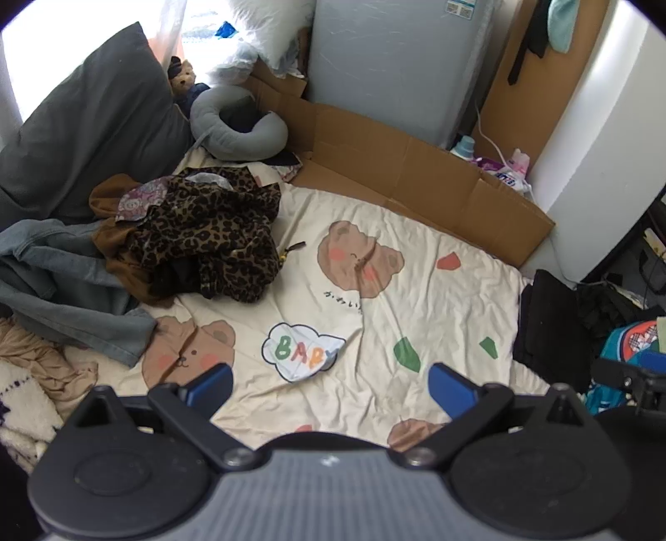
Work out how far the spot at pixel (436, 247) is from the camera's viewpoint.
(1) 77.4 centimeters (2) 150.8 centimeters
1
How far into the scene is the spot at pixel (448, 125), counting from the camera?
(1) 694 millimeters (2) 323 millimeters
1
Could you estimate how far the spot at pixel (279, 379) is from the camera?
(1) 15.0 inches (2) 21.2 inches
2
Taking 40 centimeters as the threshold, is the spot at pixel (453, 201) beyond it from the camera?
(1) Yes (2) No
1
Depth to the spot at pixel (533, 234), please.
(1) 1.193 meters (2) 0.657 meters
2
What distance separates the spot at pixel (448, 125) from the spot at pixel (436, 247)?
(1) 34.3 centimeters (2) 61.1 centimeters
1
